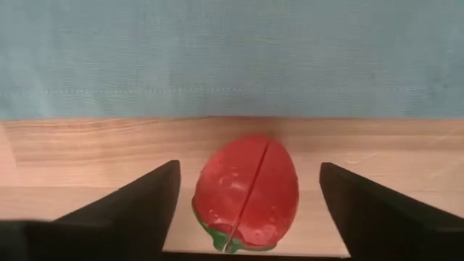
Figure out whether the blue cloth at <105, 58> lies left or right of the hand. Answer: Left, I think.
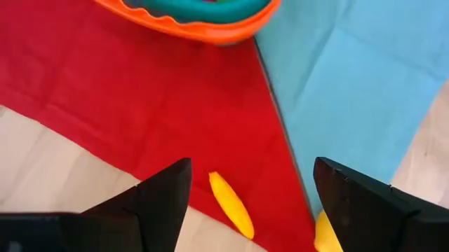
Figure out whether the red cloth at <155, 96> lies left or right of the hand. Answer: Left, I think.
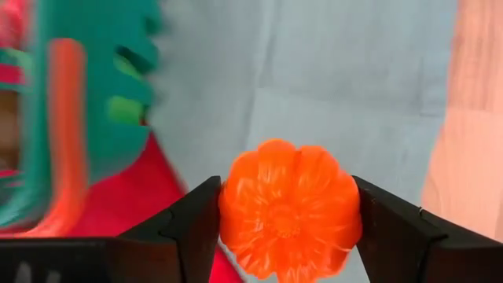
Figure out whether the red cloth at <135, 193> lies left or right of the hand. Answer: Left, I think.
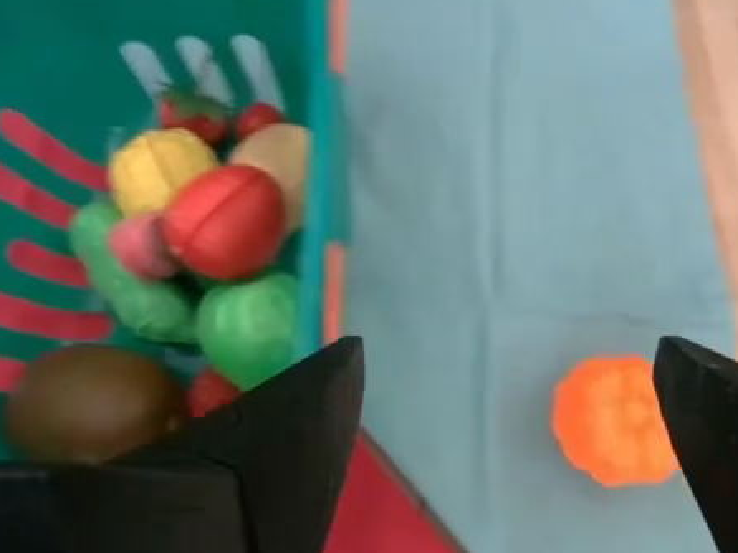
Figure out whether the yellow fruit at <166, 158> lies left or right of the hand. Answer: Left, I think.
